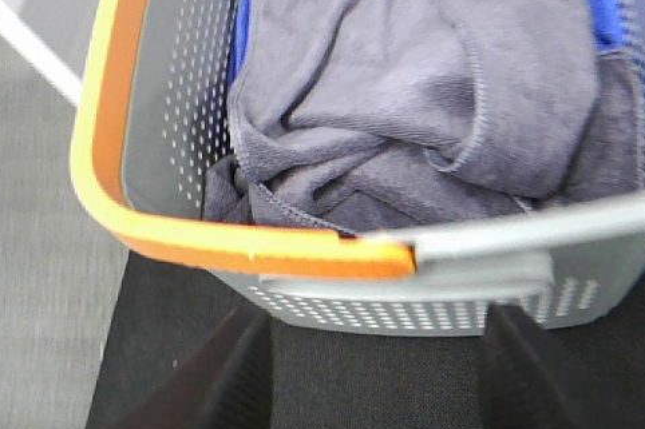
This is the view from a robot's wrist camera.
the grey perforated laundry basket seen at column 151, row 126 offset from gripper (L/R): Left: 105 millimetres.
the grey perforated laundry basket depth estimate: 323 millimetres.
